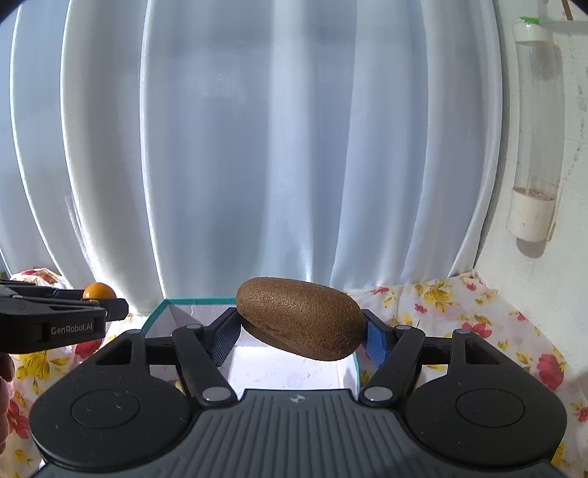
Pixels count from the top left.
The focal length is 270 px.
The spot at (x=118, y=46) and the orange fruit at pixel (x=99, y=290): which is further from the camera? spot at (x=118, y=46)
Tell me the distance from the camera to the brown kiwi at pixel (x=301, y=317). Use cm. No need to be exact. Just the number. 11
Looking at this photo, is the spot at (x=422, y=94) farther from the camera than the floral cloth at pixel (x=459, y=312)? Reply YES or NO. NO.
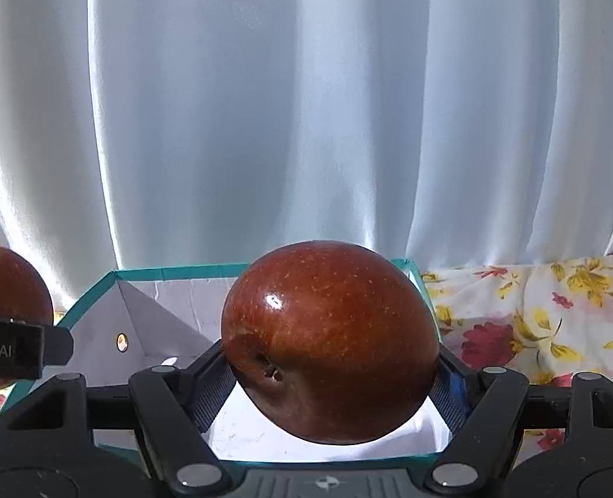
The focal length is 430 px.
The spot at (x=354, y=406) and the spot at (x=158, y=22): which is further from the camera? spot at (x=158, y=22)
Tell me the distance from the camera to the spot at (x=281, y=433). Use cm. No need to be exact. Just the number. 34
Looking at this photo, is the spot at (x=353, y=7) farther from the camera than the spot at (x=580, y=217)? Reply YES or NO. NO.
